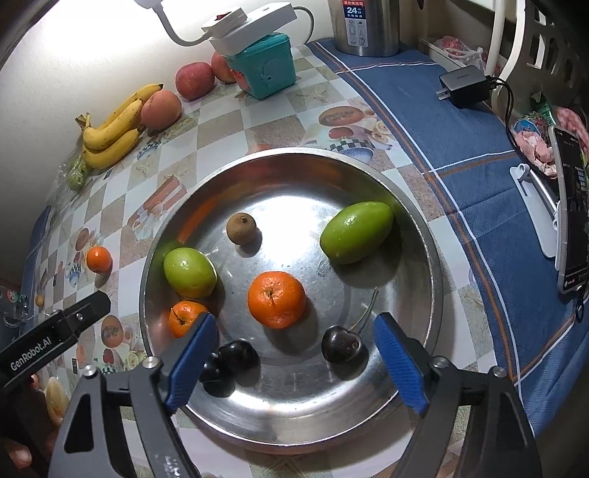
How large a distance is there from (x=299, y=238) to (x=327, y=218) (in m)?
0.028

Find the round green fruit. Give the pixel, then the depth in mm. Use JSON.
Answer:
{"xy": [189, 272], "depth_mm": 165}

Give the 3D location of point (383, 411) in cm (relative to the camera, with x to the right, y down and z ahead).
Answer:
(5.4, 10.1, 10.2)

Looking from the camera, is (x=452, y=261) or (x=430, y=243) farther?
(x=452, y=261)

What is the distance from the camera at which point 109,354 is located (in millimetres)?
186

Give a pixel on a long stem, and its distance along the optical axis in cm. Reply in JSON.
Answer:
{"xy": [368, 310], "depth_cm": 15.8}

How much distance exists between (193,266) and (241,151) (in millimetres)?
146

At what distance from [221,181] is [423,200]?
18.3 centimetres

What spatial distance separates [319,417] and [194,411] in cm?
9.1

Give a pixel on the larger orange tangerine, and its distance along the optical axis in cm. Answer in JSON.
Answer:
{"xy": [276, 299], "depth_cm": 14.2}

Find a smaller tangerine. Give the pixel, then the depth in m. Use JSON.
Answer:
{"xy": [184, 317], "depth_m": 0.156}

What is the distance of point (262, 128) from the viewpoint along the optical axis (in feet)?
0.844

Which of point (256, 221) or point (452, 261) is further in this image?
point (256, 221)

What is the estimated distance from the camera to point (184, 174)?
0.255m

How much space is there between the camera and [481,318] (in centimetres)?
13.3

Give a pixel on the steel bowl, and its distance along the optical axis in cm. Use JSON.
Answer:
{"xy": [427, 235], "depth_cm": 13.8}

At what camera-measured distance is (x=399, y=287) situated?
0.506 ft

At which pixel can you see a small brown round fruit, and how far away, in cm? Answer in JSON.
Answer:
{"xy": [241, 229], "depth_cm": 18.3}

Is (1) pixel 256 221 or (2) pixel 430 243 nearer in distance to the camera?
(2) pixel 430 243

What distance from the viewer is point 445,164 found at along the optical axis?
19.2 centimetres

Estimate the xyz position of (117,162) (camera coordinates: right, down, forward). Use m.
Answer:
(-0.333, -0.152, 0.328)

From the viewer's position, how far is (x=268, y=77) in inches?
10.22

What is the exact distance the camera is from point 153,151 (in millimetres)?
300
